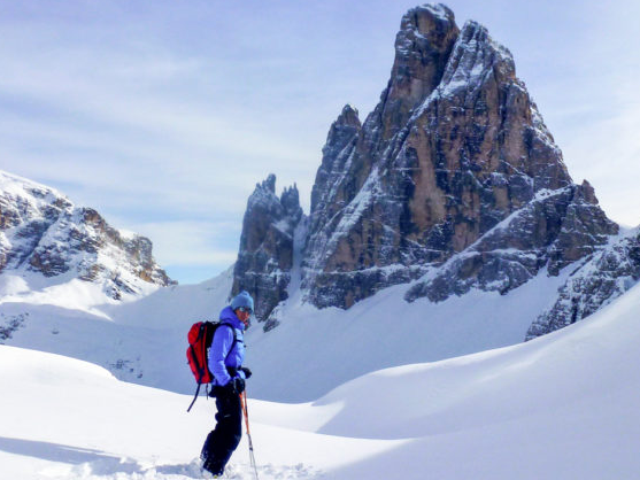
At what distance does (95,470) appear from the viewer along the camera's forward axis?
6067mm

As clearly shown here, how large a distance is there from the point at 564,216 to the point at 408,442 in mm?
70558

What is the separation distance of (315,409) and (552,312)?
33.1 metres

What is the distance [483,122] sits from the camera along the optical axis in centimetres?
7801

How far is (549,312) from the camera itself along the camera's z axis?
5065 centimetres

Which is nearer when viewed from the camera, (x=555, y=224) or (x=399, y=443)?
(x=399, y=443)

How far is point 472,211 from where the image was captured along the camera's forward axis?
7677cm

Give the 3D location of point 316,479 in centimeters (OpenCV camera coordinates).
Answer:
(-4, 283, 625)

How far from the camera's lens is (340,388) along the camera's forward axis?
2894 centimetres

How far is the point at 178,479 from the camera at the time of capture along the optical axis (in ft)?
20.1

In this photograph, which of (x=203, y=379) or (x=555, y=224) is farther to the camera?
(x=555, y=224)

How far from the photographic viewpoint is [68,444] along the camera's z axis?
7.00 m

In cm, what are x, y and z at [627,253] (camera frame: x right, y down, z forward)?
(2622, 116, 4736)

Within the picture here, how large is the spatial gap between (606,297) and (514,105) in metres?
39.1

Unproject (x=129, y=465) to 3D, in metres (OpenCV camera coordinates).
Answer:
(-2.37, 2.81, 6.42)

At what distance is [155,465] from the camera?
6647 millimetres

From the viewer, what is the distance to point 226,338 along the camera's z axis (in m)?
7.45

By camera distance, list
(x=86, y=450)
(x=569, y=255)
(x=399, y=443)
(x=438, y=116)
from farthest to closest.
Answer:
(x=438, y=116)
(x=569, y=255)
(x=399, y=443)
(x=86, y=450)

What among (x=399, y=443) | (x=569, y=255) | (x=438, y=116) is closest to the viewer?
(x=399, y=443)

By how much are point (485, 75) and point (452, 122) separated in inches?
310

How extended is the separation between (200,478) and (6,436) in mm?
2623

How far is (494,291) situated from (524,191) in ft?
50.9

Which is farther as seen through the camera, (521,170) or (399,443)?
(521,170)
